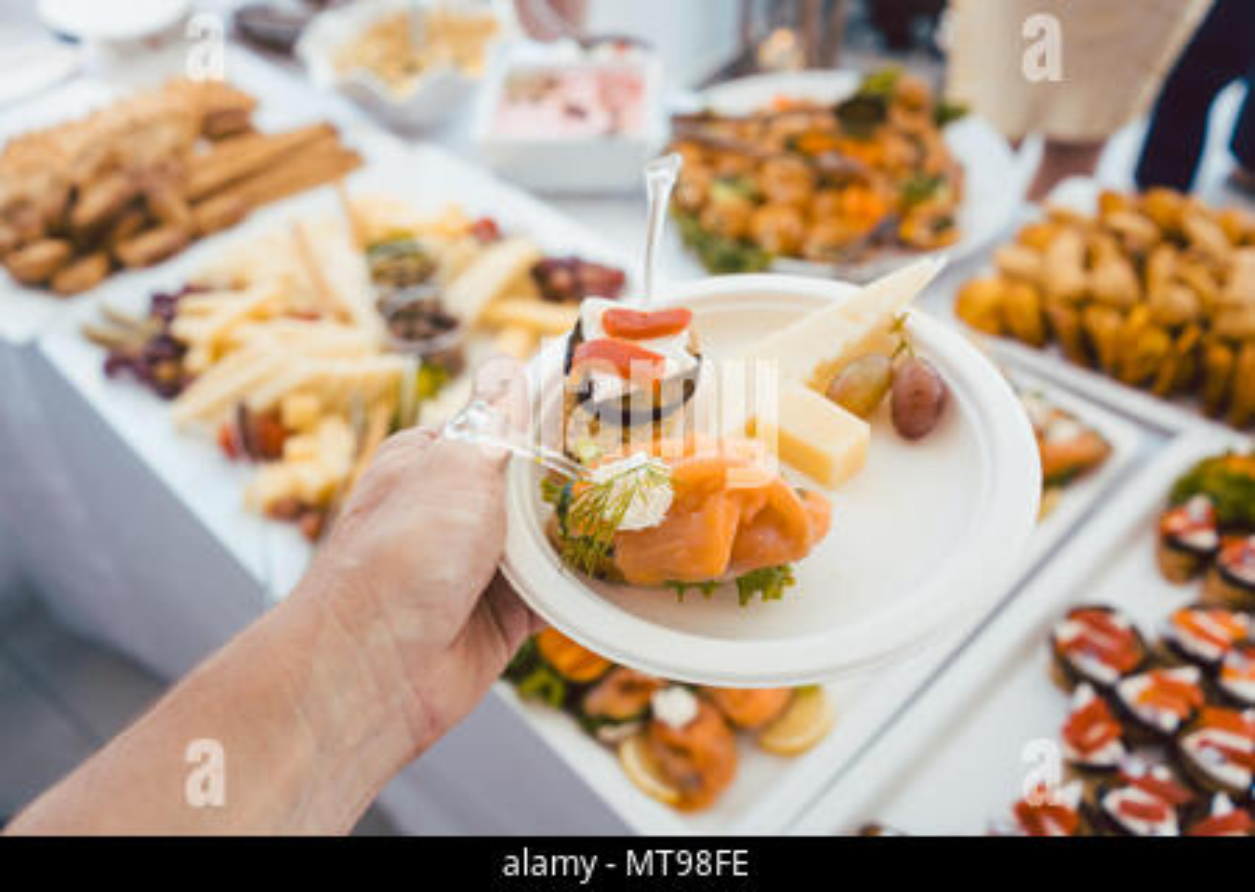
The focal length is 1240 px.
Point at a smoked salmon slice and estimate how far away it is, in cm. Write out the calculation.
Position in the image: (720, 519)
Edges: (614, 547), (821, 494)
Span in the image = √((821 - 614)² + (547 - 494)²) = 214 px
Physical span ≈ 7.4 cm
Distance = focal length · physical span / span in the image = 1240 · 7.4 / 214 = 42.9 cm
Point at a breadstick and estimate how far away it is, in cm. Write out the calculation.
Position in the image: (246, 160)
Edges: (185, 185), (330, 126)
Span in the image = √((330 - 185)² + (185 - 126)²) = 157 px
Physical span ≈ 11.7 cm
Distance = focal length · physical span / span in the image = 1240 · 11.7 / 157 = 92.4 cm
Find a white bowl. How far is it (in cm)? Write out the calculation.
Position in the image: (874, 539)
Edges: (539, 611), (1036, 455)
Span in the image = √((1036 - 539)² + (611 - 455)²) = 521 px
Physical span ≈ 18.5 cm
Distance = focal length · physical span / span in the image = 1240 · 18.5 / 521 = 44.0 cm
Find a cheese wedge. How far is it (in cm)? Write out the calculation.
Position in the image: (843, 327)
Edges: (748, 360), (941, 266)
Span in the image = √((941 - 748)² + (360 - 266)²) = 215 px
Physical span ≈ 8.4 cm
Distance = focal length · physical span / span in the image = 1240 · 8.4 / 215 = 48.4 cm
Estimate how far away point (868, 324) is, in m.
0.483
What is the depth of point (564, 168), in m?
0.935
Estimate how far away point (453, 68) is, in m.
0.970
